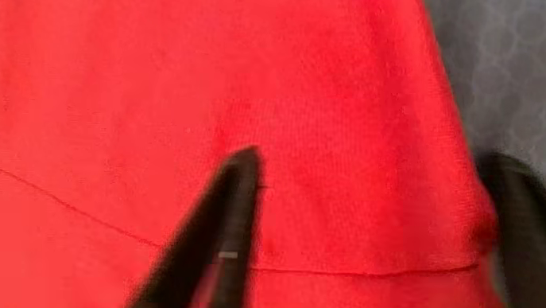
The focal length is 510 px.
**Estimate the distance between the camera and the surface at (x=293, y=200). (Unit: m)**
Somewhere near 0.144 m.

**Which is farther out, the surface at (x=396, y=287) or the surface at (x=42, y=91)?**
Looks like the surface at (x=42, y=91).

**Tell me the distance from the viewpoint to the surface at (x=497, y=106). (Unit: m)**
The surface at (x=497, y=106) sits about 0.121 m away.

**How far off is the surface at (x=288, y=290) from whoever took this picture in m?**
About 0.138 m.

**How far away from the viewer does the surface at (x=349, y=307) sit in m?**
Roughly 0.131 m.

